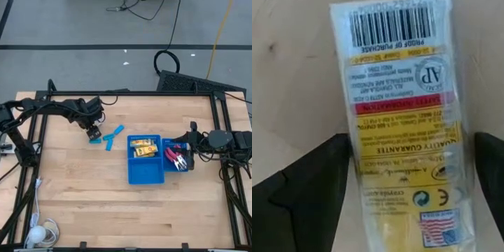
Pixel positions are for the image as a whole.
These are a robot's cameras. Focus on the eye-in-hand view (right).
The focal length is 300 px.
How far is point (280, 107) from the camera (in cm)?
9.9
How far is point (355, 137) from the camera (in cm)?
9.3
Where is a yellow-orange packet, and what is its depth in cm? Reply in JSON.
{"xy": [399, 79], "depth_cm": 8.9}
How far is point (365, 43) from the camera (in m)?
0.089
